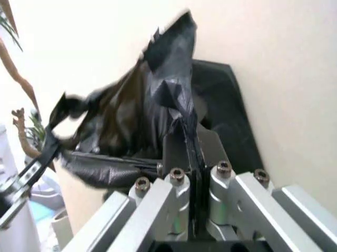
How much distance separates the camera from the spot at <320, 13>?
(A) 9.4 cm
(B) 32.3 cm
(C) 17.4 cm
B
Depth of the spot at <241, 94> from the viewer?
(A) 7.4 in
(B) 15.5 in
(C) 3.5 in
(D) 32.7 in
B
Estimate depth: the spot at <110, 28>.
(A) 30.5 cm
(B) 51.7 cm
B
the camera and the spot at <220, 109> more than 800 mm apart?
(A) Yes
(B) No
B
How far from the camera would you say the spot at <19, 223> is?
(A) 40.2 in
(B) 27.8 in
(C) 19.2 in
A
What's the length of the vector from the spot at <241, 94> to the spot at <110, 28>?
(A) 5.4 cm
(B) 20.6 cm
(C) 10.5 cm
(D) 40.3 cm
D
